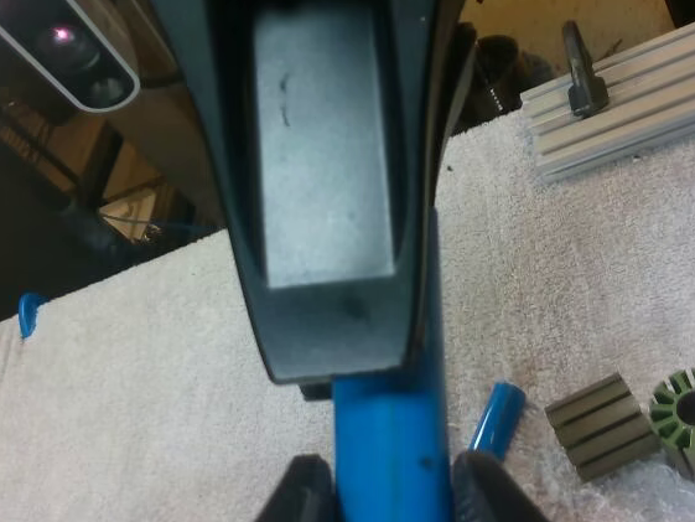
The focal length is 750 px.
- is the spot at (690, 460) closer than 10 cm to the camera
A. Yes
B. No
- B
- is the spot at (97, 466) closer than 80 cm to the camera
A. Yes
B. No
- A
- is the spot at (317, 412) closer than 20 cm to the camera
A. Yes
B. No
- B
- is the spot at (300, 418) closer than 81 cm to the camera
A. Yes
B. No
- A
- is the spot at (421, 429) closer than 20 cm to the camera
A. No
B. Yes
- B
